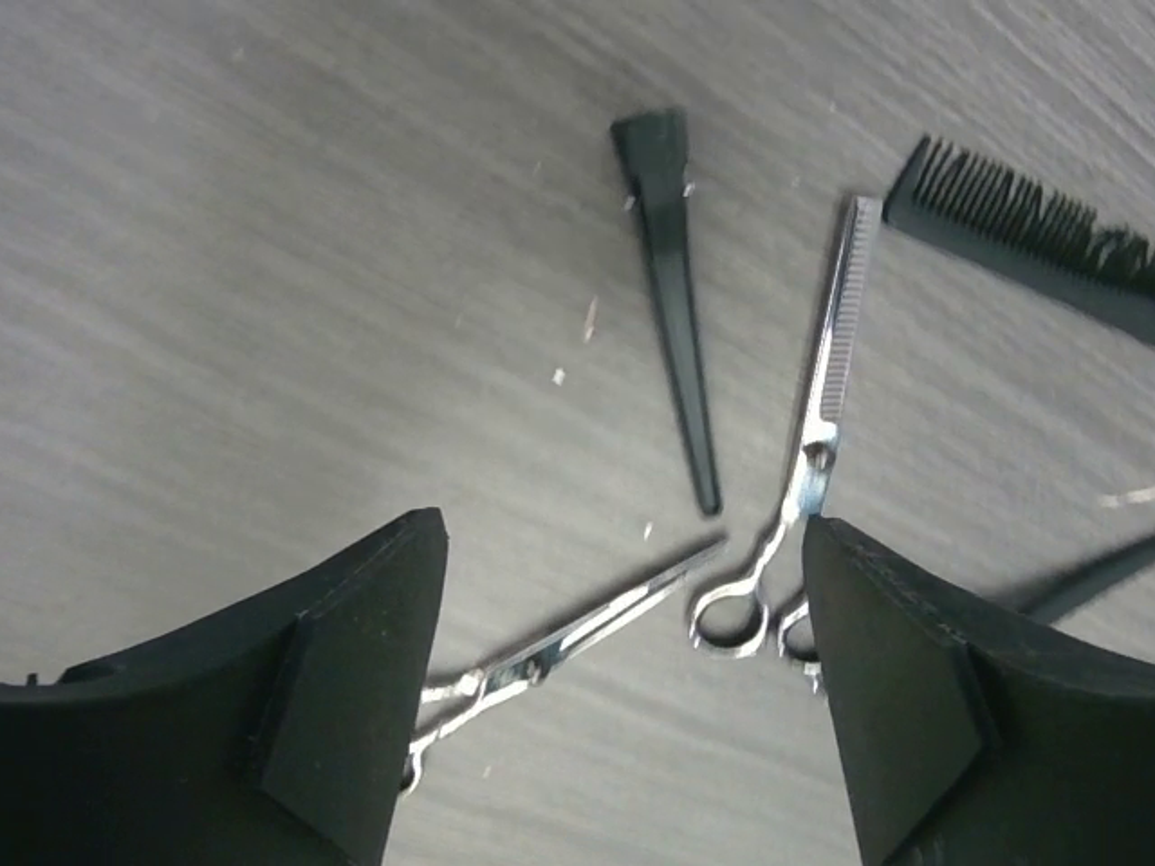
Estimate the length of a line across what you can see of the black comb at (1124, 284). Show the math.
Physical size: about 2.4 cm
Endpoints: (1106, 323), (1146, 240)
Size in the image = sqrt((1146 - 1106)^2 + (323 - 240)^2) = 92 px
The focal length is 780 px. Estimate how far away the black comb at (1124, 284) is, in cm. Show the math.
Depth = focal length * physical size / size in the image = 780 * 2.4 / 92 = 20.3 cm
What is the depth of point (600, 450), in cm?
22.2
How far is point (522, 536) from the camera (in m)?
0.230
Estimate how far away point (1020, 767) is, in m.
0.068
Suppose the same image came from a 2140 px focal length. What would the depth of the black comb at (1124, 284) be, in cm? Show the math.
Depth = focal length * physical size / size in the image = 2140 * 2.4 / 92 = 55.8 cm
